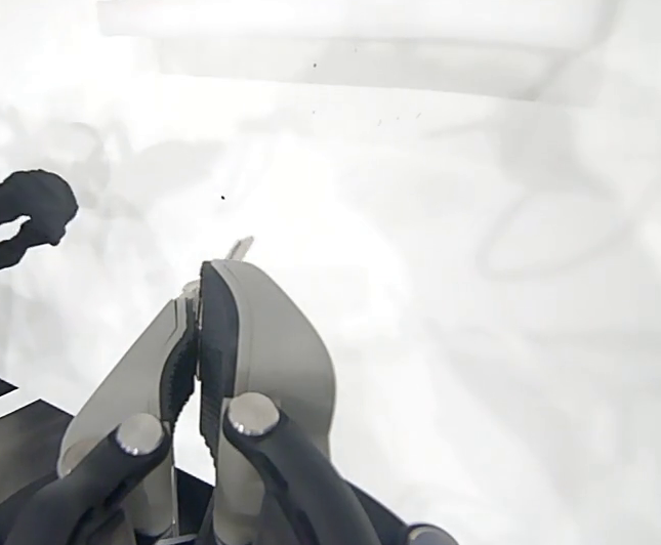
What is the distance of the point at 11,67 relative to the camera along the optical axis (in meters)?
0.36

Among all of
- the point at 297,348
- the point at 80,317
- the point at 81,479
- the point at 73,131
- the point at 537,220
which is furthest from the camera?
the point at 80,317

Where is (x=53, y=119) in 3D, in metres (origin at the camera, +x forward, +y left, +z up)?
(0.366, 0.227, 0.128)

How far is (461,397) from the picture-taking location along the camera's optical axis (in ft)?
1.13

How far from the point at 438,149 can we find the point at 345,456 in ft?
0.78

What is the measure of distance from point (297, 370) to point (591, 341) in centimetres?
25.9

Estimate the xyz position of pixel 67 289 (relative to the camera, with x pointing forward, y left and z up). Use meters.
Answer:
(0.430, 0.255, -0.016)

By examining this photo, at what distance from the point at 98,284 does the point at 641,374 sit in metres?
0.40

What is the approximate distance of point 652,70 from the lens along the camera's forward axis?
25.6 centimetres

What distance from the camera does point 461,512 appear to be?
37.2 centimetres

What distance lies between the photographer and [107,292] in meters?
0.41

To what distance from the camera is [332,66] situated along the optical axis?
0.961ft

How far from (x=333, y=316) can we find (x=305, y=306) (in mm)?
21

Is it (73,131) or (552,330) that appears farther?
(73,131)

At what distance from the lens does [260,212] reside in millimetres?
342

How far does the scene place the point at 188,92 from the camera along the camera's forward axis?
1.072ft

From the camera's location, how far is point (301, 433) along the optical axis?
0.08 m

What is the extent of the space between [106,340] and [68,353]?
0.07m

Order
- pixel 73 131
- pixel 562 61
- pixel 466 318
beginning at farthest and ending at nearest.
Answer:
pixel 73 131
pixel 466 318
pixel 562 61

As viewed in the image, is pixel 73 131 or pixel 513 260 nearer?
pixel 513 260

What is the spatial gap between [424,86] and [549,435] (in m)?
0.22

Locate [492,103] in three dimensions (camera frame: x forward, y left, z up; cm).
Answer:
(28.0, -8.1, 8.7)
